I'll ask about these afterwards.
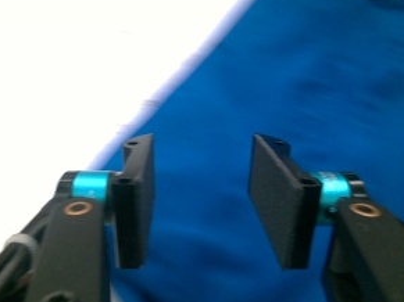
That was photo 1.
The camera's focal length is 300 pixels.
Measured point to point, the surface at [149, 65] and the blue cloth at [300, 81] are 4.7 inches apart.
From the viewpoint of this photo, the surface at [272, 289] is 5.5 inches away.
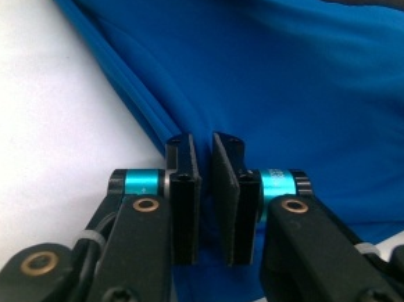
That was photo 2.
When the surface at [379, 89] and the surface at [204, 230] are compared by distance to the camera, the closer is the surface at [204, 230].
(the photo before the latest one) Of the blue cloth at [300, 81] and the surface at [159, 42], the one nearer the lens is the blue cloth at [300, 81].
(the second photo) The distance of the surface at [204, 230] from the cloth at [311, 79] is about 4.7 inches.
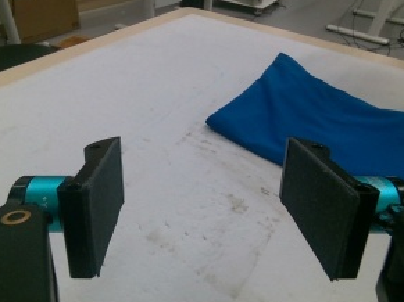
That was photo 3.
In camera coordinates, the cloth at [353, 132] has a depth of 13.7 inches.
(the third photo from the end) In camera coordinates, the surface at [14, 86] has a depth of 9.4 inches.
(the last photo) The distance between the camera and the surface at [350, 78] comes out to 18.2 inches.
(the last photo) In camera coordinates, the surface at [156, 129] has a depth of 12.7 inches.
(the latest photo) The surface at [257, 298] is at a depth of 7.7 inches.
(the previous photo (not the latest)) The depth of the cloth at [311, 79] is 6.9 inches.
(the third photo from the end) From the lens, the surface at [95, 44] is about 10.7 inches away.
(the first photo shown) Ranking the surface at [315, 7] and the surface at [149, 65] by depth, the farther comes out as the surface at [315, 7].
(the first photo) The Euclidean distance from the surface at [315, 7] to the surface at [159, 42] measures 5.9 inches.
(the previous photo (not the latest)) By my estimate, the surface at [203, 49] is 6.3 inches from the camera.
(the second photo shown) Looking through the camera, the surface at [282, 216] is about 2.8 inches away.
